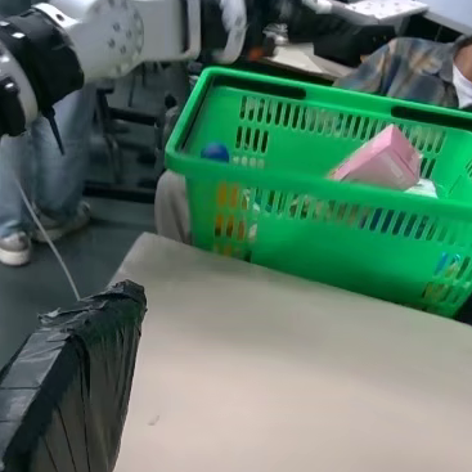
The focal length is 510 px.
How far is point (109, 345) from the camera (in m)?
0.08
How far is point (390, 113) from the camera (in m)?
0.71
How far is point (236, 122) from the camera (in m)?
0.73
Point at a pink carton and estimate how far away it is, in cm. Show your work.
Position in the image: (377, 160)
Endpoints: (360, 147), (392, 188)
Size in the image = √((392 - 360)² + (188 - 147)²) = 52 px
Physical size ≈ 6.0 cm
Distance from the camera = focal length · physical size / size in the image = 510 · 6.0 / 52 = 58.8 cm
